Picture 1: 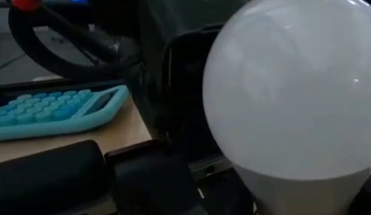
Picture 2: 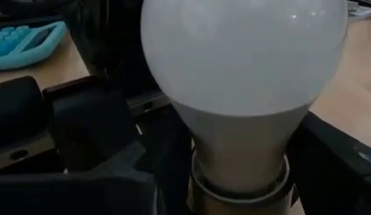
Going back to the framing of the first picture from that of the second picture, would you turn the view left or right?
Left
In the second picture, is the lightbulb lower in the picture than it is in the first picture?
No
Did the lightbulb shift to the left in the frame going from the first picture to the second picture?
Yes
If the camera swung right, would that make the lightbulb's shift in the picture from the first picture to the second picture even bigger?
Yes
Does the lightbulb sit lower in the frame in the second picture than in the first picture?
No
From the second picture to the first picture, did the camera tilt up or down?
Up
